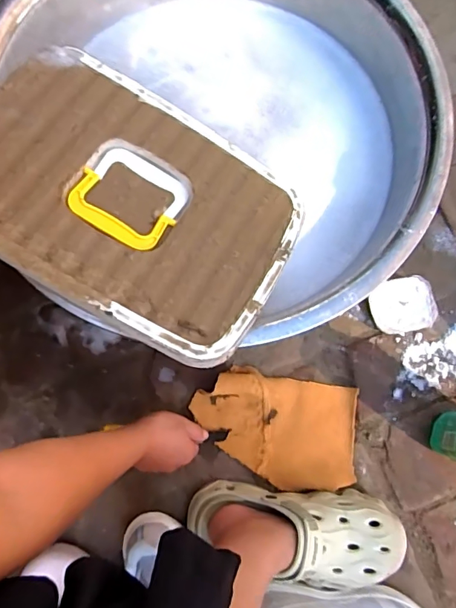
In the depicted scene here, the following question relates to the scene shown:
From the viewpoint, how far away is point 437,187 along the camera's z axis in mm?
551

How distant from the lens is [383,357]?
2.166ft

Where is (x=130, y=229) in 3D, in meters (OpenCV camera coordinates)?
(-0.110, -0.084, 0.512)

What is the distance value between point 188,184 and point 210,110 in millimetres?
208

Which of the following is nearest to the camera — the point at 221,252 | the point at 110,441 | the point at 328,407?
the point at 110,441

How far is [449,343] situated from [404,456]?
6.95 inches

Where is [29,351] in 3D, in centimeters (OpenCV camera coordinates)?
(-29.0, 7.0, 66.7)

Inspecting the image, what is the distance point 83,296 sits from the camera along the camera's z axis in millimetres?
469

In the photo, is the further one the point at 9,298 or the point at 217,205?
the point at 9,298

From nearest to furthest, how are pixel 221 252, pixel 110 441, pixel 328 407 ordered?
pixel 110 441 → pixel 221 252 → pixel 328 407

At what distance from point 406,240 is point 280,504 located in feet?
1.16

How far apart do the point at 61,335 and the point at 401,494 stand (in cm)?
53.3

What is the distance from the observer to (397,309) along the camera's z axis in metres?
0.67

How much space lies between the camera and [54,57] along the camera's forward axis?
543 mm

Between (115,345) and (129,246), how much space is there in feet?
0.72

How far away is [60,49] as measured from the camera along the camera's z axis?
0.54 metres

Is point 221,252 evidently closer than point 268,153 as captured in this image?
Yes

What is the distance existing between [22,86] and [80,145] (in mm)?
94

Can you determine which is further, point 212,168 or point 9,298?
point 9,298

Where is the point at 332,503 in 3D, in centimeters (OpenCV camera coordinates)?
(13.2, 25.2, 57.6)

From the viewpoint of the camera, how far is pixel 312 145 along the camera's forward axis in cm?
66.5

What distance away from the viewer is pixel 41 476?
0.35m

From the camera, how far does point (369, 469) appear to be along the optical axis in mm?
634
